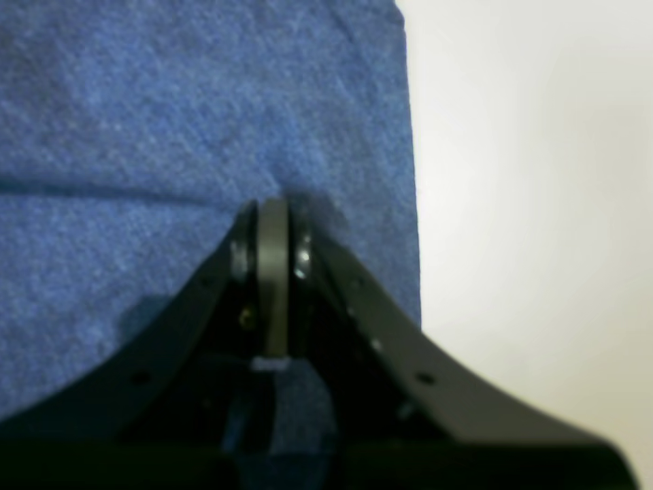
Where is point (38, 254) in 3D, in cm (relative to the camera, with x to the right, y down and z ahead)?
(-8.4, 0.3, 10.3)

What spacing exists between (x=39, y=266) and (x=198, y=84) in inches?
2.84

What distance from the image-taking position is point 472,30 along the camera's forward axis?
12.7cm

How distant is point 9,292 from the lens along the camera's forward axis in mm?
101

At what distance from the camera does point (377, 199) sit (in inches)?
4.98

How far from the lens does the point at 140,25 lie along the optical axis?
10.6 centimetres

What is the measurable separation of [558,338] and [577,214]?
0.148 ft

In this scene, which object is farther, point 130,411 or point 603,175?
point 603,175

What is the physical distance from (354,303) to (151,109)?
0.086 meters

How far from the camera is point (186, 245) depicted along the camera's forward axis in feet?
0.378

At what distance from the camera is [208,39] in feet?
0.370

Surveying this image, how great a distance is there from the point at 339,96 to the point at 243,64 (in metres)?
0.033

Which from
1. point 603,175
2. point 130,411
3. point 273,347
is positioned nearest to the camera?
point 130,411

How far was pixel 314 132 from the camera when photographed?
0.401 feet

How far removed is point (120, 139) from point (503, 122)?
0.124 m

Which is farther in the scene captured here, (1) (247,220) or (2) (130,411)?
(1) (247,220)

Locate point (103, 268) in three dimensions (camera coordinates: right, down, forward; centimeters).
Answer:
(-6.8, 0.7, 10.9)

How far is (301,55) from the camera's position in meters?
0.121

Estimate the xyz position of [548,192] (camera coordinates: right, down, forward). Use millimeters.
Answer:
(78, -18, 136)

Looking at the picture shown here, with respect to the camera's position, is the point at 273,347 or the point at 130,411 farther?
the point at 273,347

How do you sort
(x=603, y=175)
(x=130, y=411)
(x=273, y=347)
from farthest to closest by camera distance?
(x=603, y=175)
(x=273, y=347)
(x=130, y=411)

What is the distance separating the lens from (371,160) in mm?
126

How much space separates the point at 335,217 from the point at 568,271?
87 millimetres
